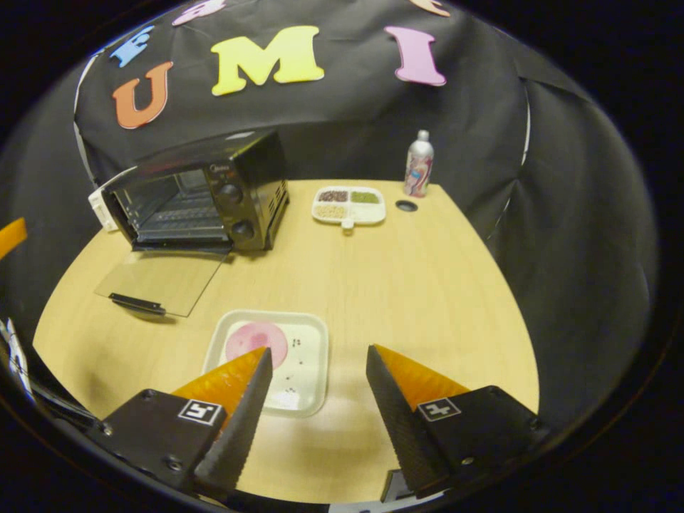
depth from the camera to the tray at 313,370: 8.9 in
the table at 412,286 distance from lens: 12.8 in
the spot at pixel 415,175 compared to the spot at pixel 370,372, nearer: The spot at pixel 370,372
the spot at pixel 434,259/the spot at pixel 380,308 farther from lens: The spot at pixel 434,259
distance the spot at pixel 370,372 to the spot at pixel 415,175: 20.2 in
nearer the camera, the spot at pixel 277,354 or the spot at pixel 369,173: The spot at pixel 277,354
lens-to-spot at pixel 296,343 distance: 9.9 in
